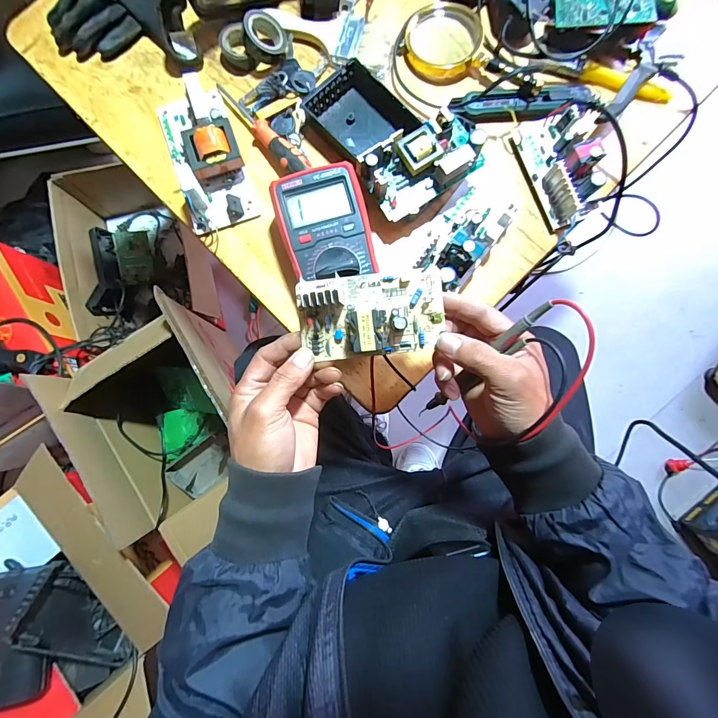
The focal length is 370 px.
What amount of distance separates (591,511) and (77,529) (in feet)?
2.464

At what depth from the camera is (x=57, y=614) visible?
2.129ft

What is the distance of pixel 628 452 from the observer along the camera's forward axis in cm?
94.8

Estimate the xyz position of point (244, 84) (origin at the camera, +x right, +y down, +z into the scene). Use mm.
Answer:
(-138, -330, 443)

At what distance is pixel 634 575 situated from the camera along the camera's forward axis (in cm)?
29.2

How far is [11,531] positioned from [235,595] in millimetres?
701

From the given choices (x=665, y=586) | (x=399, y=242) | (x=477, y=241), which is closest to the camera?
(x=665, y=586)

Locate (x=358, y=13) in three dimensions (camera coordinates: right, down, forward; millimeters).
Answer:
(0, -418, 446)

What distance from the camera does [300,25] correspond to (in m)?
0.432

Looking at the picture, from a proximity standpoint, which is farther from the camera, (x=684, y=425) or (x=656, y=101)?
(x=684, y=425)

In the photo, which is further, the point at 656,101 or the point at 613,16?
the point at 656,101

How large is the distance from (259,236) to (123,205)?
798 mm

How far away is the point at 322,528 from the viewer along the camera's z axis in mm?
453

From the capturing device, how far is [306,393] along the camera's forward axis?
35.3 cm

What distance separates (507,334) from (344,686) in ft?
0.849

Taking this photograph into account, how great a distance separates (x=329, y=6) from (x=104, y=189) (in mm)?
774

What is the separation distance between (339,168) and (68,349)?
2.258ft

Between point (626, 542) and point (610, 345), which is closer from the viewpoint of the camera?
point (626, 542)

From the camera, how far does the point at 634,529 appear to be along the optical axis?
0.287m

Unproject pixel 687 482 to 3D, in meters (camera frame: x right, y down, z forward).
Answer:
(0.803, 0.302, 0.901)

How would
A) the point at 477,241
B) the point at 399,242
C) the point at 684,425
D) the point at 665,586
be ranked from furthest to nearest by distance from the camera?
1. the point at 684,425
2. the point at 399,242
3. the point at 477,241
4. the point at 665,586

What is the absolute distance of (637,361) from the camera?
965mm

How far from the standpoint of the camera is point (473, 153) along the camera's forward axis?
0.373m
